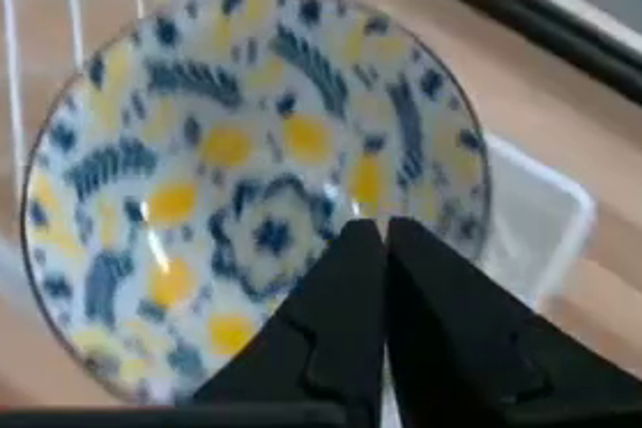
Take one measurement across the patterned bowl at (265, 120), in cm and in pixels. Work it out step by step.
Physical size ≈ 12.4 cm
Edges: (28, 274), (447, 72)
Apparent size = sqrt((447 - 28)^2 + (274 - 72)^2) = 465 px
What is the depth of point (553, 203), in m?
0.26
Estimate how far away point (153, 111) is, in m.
0.23
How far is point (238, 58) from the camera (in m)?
0.23
